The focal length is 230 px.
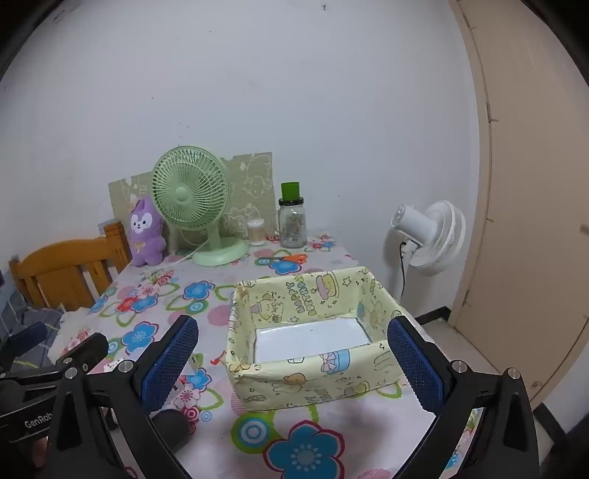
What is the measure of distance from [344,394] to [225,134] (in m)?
0.723

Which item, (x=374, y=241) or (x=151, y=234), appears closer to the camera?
(x=151, y=234)

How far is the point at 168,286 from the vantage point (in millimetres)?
501

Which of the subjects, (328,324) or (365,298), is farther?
(328,324)

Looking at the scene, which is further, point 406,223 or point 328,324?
point 406,223

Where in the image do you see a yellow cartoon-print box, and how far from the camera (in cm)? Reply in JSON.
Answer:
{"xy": [313, 346], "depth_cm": 30.9}

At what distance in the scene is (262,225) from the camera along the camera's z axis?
68.6 cm

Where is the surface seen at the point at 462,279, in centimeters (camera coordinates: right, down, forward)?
(99.7, 15.7, 105.0)

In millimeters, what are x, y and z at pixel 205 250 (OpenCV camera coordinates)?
(-257, -8, 636)

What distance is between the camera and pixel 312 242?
697mm

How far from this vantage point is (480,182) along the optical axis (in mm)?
819

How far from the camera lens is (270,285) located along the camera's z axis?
322 millimetres

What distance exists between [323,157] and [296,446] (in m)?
0.758

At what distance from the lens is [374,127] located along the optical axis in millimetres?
698

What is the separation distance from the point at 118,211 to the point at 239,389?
0.766 metres

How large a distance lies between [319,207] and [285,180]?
0.501 ft

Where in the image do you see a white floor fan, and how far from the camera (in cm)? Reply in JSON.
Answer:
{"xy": [431, 238], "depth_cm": 68.5}

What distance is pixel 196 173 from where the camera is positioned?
458mm

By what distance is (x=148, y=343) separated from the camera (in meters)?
0.321
